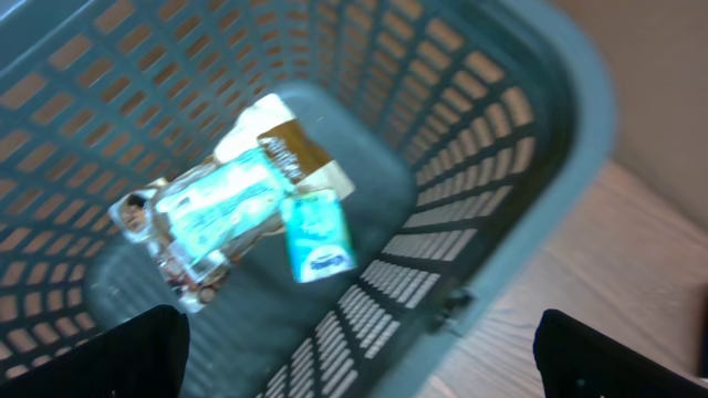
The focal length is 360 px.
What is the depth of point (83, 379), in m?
0.06
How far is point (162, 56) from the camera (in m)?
0.28
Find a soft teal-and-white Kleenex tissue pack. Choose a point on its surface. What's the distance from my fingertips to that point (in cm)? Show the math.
Where the fingertips would meet: pixel (351, 326), depth ≈ 9.5 cm
Soft teal-and-white Kleenex tissue pack: pixel (311, 210), depth ≈ 30.9 cm
Forward = object depth - fingertip depth = 30.9 - 9.5 = 21.4 cm
Right of the fingertips ≈ -3.6 cm
Down from the fingertips ≈ -2.4 cm
Total distance = sqrt(forward^2 + right^2 + down^2) = sqrt(21.4^2 + (-3.6)^2 + (-2.4)^2) = 21.8 cm
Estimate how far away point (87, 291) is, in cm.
38.0
